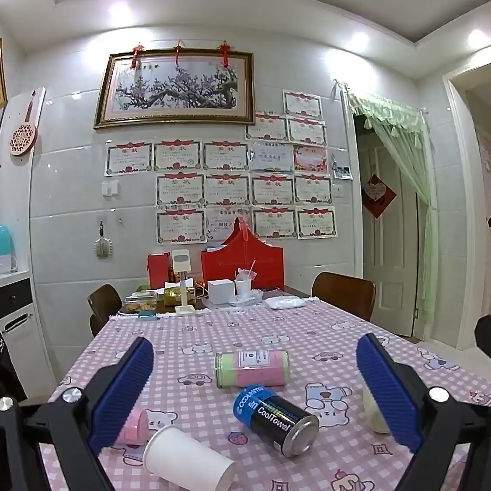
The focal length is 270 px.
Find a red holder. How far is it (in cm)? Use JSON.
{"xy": [242, 246], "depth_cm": 133.3}
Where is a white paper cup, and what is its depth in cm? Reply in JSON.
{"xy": [175, 456], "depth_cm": 22.5}
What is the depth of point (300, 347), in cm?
64.9
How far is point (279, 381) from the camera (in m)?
0.455
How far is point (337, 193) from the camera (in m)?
1.699
